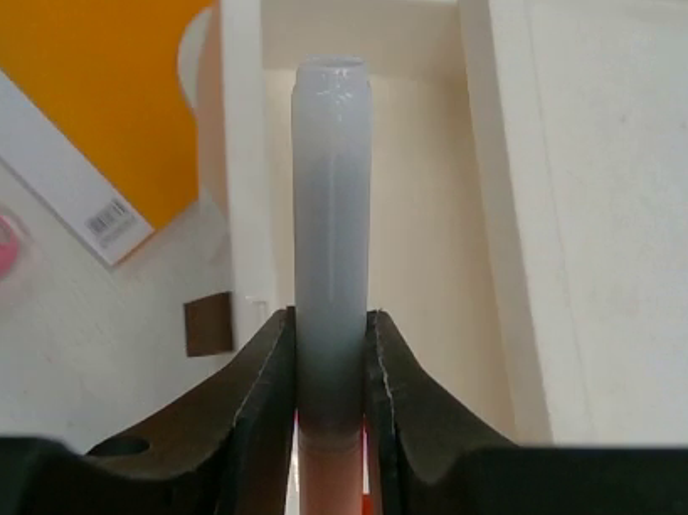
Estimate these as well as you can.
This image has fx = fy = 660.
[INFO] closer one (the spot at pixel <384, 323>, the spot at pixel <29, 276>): the spot at pixel <384, 323>
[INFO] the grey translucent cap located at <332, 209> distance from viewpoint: 4 inches
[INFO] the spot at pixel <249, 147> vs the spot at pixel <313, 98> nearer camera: the spot at pixel <313, 98>
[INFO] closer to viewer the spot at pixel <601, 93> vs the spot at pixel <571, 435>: the spot at pixel <571, 435>
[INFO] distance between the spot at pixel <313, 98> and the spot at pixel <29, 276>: 13 inches
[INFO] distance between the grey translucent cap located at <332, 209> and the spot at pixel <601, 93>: 7 inches
